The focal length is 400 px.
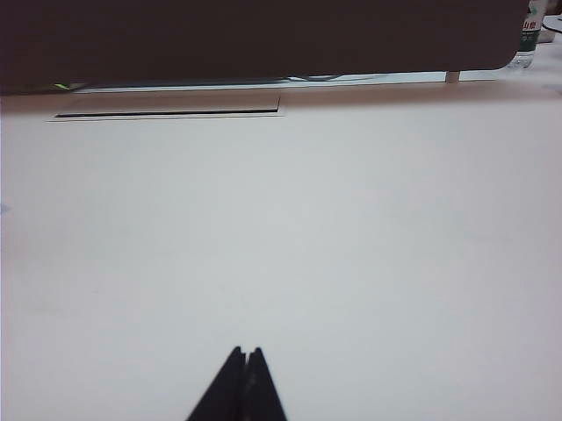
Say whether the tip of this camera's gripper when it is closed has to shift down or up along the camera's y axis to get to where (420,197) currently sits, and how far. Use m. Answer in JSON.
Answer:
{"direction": "up", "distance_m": 0.049}

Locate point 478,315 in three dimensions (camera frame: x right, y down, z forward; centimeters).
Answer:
(13.3, 7.3, 27.7)

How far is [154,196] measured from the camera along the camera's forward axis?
0.43m

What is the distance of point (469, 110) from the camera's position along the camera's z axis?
1.979ft

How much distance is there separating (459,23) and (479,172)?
34.3 cm

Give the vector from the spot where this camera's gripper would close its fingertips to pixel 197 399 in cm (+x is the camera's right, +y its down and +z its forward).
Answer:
(-4.3, 7.4, 13.8)

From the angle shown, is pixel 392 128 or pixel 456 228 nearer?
pixel 456 228

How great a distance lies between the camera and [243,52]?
0.70m

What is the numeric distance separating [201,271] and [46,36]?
0.63 metres

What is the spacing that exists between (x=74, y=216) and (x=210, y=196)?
13.7 centimetres

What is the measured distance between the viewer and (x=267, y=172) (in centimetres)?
46.9

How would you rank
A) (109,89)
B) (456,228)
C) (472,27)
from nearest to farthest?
1. (456,228)
2. (472,27)
3. (109,89)

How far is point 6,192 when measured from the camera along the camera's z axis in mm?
457

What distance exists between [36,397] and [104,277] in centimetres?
10.6

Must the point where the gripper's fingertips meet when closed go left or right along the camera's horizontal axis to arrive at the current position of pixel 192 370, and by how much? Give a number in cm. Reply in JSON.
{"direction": "left", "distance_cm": 4.9}

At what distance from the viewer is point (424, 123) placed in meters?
0.57

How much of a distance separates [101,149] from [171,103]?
0.20m

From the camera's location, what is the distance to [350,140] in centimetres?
53.3

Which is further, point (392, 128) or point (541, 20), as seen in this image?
point (541, 20)

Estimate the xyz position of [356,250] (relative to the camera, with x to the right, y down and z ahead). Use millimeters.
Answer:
(60, 35, 341)

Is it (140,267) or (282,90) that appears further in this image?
(282,90)

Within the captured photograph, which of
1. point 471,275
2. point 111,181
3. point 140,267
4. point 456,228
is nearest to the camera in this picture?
point 471,275

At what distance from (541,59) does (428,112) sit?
0.42 meters

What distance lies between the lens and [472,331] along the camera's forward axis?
0.27 metres

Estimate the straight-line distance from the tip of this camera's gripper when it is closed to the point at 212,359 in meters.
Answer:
0.17

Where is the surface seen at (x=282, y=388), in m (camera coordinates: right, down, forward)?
(-0.002, 0.106, 0.237)

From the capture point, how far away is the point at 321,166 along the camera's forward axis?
0.48 m
